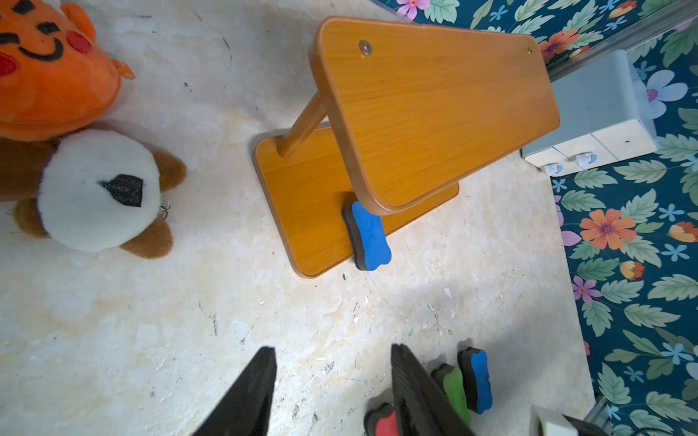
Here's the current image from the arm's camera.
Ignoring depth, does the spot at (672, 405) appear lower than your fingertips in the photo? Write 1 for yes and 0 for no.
1
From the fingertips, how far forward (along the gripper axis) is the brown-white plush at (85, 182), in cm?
~7.8 cm
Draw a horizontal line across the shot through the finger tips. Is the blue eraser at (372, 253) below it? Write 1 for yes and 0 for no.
0
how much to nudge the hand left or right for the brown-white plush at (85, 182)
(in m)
0.152 m left
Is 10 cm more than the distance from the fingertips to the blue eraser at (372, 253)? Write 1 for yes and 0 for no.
0
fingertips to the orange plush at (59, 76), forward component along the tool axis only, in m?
~0.094 m
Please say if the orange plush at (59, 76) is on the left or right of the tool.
left
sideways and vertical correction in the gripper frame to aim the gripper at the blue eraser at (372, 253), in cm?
3.5 cm right; 5.6 cm down
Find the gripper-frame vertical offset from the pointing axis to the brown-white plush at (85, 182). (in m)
0.041 m up
